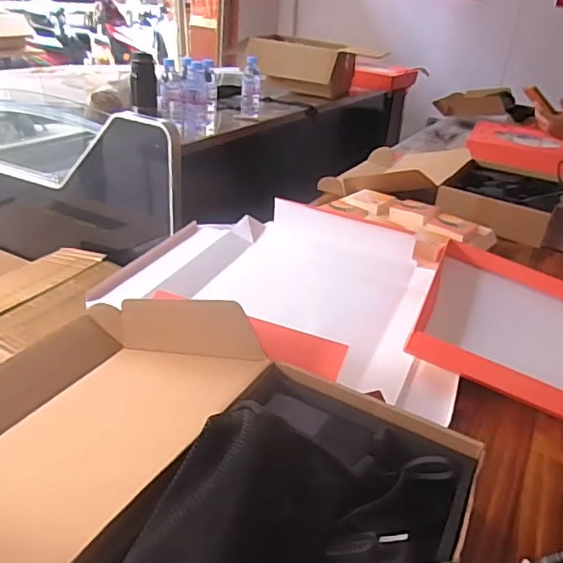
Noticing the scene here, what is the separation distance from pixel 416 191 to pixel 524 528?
908mm

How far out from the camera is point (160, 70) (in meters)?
1.58

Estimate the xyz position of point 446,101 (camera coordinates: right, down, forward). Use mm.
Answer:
(730, -798, 2447)

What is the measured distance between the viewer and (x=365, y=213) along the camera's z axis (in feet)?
4.02

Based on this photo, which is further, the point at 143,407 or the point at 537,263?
the point at 537,263

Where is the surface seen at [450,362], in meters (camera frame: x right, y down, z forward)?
(0.236, 0.114, 0.770)

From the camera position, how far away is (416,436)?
0.59 metres

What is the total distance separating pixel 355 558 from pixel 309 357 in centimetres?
27.8

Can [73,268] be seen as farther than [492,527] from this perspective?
Yes

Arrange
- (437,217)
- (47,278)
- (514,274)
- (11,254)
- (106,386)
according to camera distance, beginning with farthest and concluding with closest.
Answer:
(11,254) > (47,278) > (437,217) > (514,274) > (106,386)

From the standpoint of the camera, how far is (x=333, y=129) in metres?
2.84

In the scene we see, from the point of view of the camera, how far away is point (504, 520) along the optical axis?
60.0 cm

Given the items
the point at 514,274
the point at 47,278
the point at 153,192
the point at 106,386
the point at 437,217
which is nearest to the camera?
the point at 106,386

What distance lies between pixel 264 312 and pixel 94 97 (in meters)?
1.02

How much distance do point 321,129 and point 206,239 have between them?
1.94m

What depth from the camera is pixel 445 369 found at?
0.78 meters

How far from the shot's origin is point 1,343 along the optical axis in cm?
122.1

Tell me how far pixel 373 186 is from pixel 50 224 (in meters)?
1.23

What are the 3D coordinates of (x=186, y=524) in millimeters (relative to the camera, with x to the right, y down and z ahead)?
(-71, 181, 411)

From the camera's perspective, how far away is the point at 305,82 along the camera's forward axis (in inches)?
87.09

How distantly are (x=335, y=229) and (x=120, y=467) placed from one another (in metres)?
0.64

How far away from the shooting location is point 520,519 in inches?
23.65

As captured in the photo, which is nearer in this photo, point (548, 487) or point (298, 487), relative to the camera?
point (298, 487)
